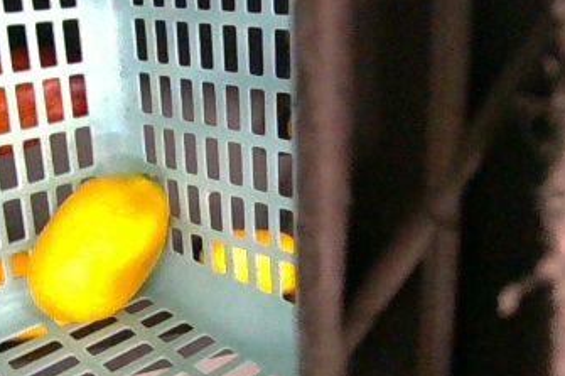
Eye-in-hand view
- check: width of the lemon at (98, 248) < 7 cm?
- Yes
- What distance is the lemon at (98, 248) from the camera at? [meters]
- Around 0.318 m
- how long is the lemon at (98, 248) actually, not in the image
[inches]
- Around 3.2 in
